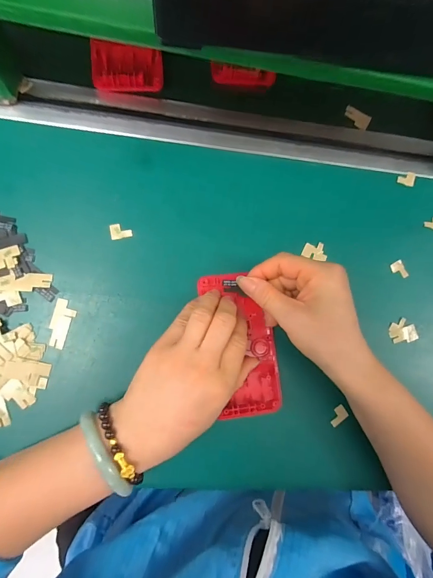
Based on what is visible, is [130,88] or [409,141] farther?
[409,141]

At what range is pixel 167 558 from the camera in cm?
28.0

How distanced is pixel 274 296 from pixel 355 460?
0.171 m

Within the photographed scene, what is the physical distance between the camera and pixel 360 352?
0.790 feet

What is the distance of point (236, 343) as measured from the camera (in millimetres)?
248

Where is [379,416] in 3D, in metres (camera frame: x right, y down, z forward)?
(0.123, 0.097, 0.246)

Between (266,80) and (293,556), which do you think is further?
(266,80)

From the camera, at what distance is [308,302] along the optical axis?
0.244m

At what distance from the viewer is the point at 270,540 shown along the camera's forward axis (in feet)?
0.687

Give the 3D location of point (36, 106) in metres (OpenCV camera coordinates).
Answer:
(-0.161, -0.163, 0.290)

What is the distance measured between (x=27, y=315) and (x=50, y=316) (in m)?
0.019

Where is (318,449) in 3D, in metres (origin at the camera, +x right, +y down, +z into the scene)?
(0.094, 0.148, 0.301)

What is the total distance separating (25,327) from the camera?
0.269 metres

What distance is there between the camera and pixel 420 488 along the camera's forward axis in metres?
0.255

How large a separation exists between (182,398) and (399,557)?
33.7cm

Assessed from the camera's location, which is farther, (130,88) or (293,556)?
(130,88)

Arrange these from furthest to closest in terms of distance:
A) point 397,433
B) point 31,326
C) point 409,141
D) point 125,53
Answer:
point 409,141 > point 125,53 > point 31,326 > point 397,433

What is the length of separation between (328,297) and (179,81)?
0.239 m

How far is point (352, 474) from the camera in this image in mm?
293

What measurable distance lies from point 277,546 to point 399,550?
25.1 centimetres

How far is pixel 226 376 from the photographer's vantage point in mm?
233

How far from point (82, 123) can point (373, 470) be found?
1.317ft

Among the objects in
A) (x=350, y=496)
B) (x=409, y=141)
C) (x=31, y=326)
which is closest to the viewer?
(x=31, y=326)
